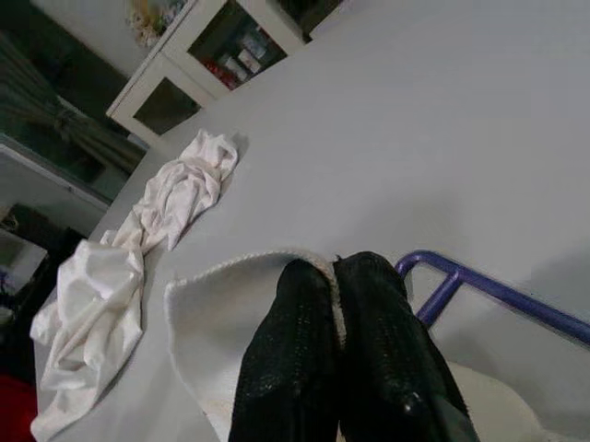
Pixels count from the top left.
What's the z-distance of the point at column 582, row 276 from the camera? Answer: ~16.0 centimetres
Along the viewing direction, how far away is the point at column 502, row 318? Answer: ~17.4 centimetres
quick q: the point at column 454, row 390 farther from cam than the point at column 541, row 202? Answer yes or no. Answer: no
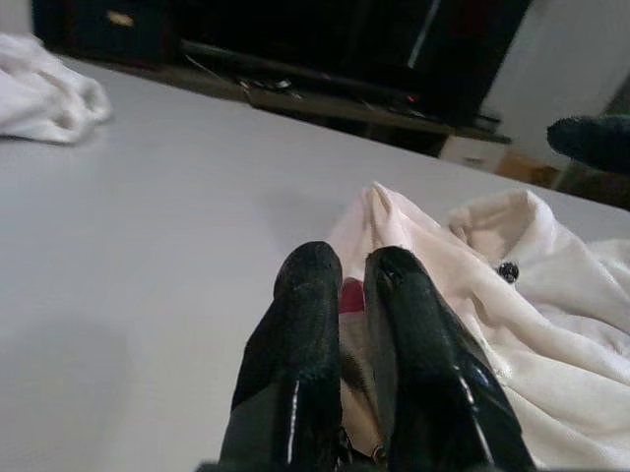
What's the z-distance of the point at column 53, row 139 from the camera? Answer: ~31.9 centimetres
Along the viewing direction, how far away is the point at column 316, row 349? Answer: ~6.3 centimetres
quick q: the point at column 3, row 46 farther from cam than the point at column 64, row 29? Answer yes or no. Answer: no
